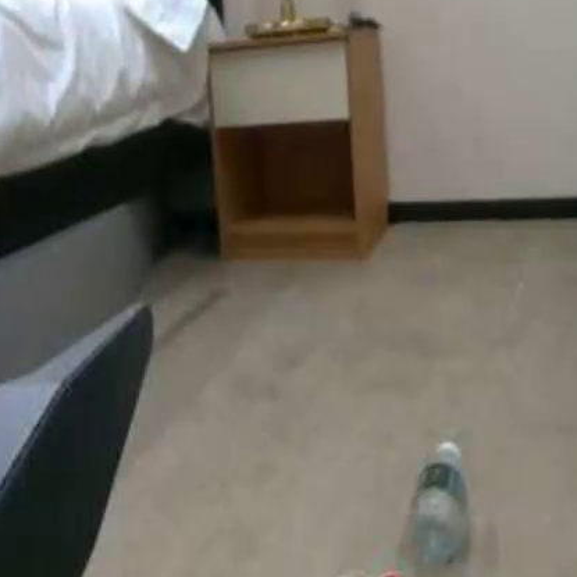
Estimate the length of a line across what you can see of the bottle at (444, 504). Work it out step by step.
True span ≈ 5.9 cm
Opposite edges: (413, 504), (466, 504)
Span in the image = 466 - 413 = 53 px
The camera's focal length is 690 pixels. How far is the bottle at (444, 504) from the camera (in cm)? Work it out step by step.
Depth = focal length × true span / span in the image = 690 × 5.9 / 53 = 76.8 cm
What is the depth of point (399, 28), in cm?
196.8
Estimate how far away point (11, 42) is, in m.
1.15
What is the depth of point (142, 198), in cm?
166.6
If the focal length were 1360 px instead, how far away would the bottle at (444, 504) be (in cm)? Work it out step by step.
Depth = focal length × true span / span in the image = 1360 × 5.9 / 53 = 151.4 cm
